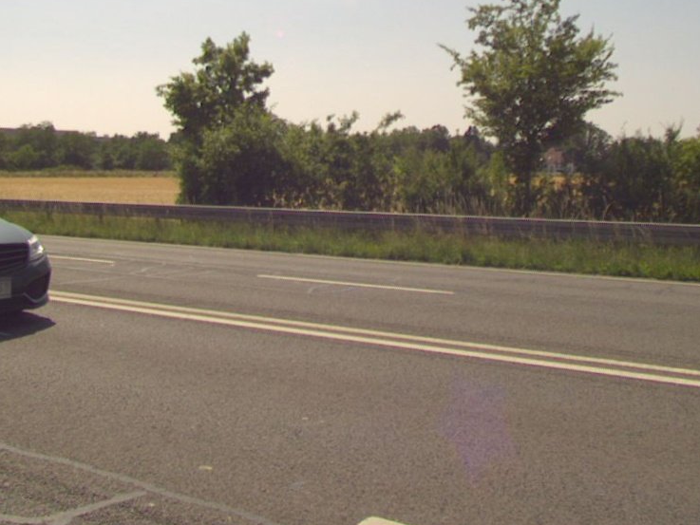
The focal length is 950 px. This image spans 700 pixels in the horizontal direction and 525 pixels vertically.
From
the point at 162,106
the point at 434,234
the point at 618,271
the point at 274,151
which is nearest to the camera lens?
the point at 618,271

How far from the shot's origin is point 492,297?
36.6ft

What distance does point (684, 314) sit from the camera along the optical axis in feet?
33.0

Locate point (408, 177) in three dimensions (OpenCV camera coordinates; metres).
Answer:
(1.48, -2.10, 23.85)

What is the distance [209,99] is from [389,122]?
215 inches

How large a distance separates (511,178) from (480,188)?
96 centimetres

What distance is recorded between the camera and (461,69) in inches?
870

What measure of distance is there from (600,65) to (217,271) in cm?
1173

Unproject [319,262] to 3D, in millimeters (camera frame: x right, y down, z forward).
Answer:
(-535, -10, 16498)

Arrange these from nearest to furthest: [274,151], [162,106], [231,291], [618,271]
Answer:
[231,291]
[618,271]
[274,151]
[162,106]

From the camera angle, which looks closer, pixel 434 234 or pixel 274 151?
pixel 434 234

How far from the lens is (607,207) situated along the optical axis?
20.4 metres

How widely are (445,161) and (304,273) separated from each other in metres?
9.67

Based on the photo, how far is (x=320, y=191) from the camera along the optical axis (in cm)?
2440

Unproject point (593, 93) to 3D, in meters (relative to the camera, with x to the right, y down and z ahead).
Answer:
(5.45, -3.70, 21.23)

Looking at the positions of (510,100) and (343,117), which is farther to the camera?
(343,117)

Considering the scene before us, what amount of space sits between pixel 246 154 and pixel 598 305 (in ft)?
48.4

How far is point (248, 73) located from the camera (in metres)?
26.7

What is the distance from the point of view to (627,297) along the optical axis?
1157 centimetres

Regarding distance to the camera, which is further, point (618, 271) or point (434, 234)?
point (434, 234)

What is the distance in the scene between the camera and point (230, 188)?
24.1 meters

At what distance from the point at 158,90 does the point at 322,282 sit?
15430 mm

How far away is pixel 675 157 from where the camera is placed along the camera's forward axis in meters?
20.3
